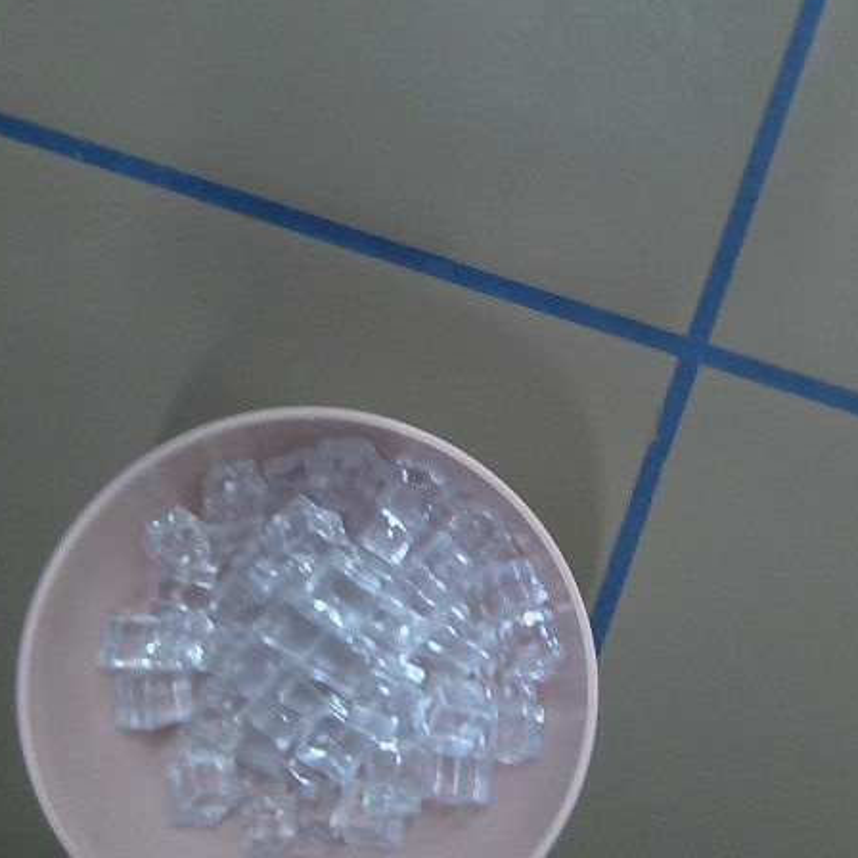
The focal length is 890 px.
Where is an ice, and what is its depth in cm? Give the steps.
Location: (150, 699)
Endpoints: (115, 700), (192, 700)
Span in pixels = 192 − 115 = 77 px
True span ≈ 2.9 cm
Distance from the camera = focal length × true span ÷ span in pixels = 890 × 2.9 ÷ 77 = 33.5 cm
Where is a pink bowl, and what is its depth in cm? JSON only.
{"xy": [96, 772], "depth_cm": 33.5}
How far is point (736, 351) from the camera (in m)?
0.402
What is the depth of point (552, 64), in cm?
39.7
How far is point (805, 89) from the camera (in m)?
0.398
